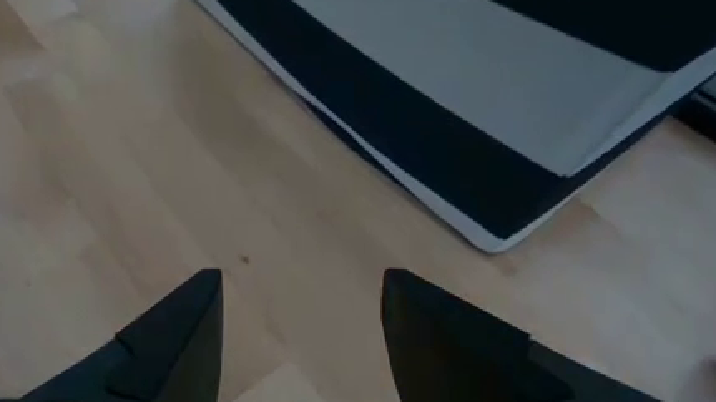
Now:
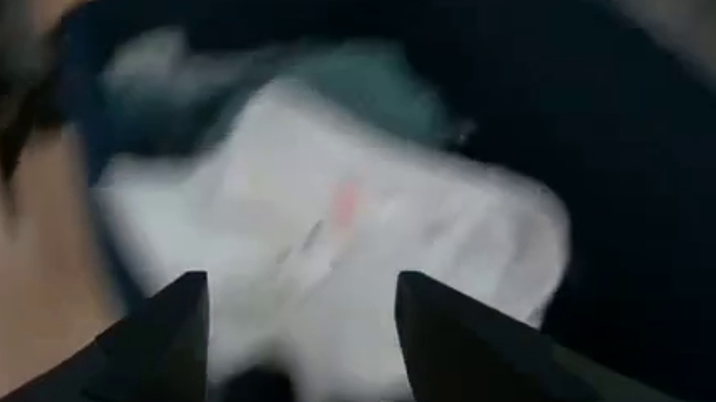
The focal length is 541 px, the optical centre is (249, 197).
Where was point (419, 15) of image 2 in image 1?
out of view
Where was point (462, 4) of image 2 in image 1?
out of view
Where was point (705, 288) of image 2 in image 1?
out of view
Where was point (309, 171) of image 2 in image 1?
out of view
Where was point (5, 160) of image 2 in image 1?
out of view
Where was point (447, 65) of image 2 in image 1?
out of view
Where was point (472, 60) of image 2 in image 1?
out of view
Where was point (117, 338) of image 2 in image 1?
on the gripper
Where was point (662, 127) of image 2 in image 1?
out of view
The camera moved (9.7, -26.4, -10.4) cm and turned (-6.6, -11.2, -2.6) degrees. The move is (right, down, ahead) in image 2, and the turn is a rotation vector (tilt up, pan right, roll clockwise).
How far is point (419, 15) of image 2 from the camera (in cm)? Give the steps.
Match in image 1: out of view, so can't triangulate
Estimated depth ≈ 40.5 cm
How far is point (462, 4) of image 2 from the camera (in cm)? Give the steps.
Match in image 1: out of view, so can't triangulate
Estimated depth ≈ 36.3 cm
